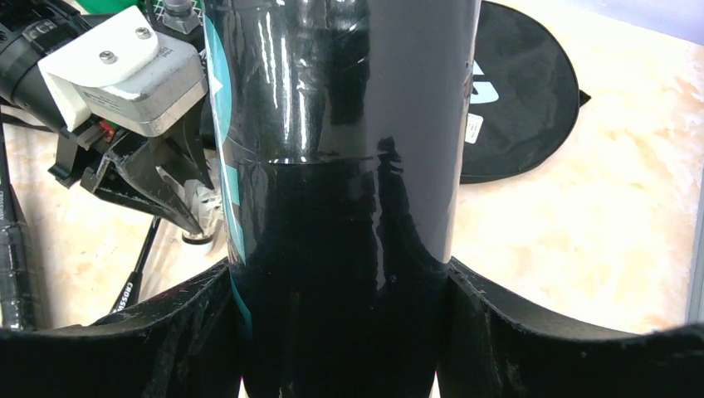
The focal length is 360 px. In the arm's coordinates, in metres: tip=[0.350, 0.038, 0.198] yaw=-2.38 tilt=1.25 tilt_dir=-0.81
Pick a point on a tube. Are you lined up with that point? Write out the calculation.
Tube: at (340, 74)
Going straight down, the gripper lands at: (342, 250)
Error right in the picture ≈ 0.000 m
Error up in the picture ≈ 0.009 m
Picture right, in the arm's axes = (cos(yaw), sin(yaw)) = (cos(-2.38), sin(-2.38)) = (-0.724, -0.690)
Picture up, in the arm's axes = (-sin(yaw), cos(yaw)) = (0.690, -0.724)
Move = error right · picture right + error up · picture up = 0.000 · (-0.724, -0.690) + 0.009 · (0.690, -0.724) = (0.006, -0.007) m
Target = tip + move = (0.350, 0.038) + (0.006, -0.007) = (0.356, 0.031) m
Length of the move = √(0.006² + (-0.007)²) = 0.009 m
Lined up (within 0.02 m)? 0.009 < 0.02, so yes
